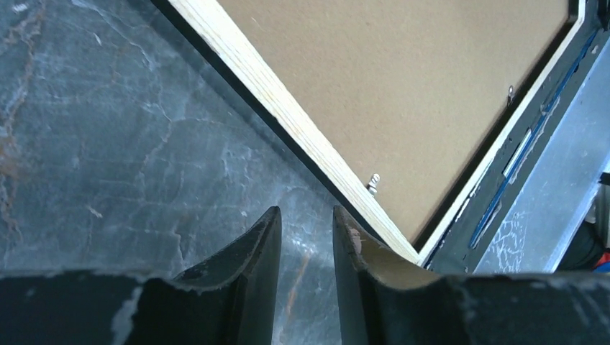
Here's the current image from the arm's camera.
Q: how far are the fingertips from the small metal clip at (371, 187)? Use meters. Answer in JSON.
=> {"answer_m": 0.085}
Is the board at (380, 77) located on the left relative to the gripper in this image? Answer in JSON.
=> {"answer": false}
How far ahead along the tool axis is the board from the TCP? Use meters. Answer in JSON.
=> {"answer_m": 0.090}
